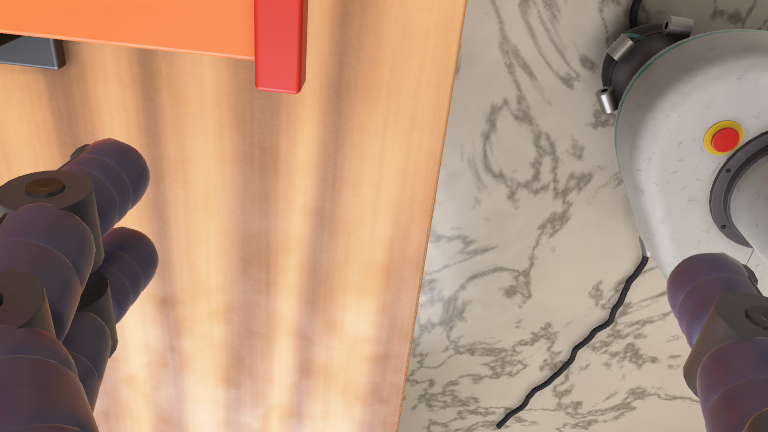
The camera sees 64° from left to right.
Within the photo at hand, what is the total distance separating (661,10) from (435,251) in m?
0.571

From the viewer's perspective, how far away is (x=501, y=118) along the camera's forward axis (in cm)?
105.8

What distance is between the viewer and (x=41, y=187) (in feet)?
0.243

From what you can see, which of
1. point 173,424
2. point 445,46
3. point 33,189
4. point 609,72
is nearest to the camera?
point 33,189

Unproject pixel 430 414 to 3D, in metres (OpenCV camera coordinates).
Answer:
(0.110, 0.468, 1.441)

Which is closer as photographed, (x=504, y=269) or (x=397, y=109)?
(x=397, y=109)

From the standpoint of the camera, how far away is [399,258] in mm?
323

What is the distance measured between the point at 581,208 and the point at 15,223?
3.764 ft

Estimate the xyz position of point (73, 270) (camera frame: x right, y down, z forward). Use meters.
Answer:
(-0.034, 0.006, 0.067)

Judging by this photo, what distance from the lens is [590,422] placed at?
4.674 feet

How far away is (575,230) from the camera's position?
116.4cm

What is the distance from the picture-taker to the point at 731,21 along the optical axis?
0.956 meters

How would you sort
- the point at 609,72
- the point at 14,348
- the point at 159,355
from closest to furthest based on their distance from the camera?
1. the point at 14,348
2. the point at 159,355
3. the point at 609,72

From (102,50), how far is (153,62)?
0.075ft

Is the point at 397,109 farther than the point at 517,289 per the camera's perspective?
No

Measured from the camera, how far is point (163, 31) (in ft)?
0.672

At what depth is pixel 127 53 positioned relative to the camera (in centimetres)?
27.4

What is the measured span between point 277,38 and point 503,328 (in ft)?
3.841

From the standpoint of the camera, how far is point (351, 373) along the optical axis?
36.7 centimetres

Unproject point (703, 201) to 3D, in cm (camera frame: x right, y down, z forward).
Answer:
(43.3, -2.0, 82.9)

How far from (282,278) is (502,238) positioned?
89.5 cm

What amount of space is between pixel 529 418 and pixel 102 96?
1345 millimetres

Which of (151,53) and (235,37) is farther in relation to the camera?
(151,53)
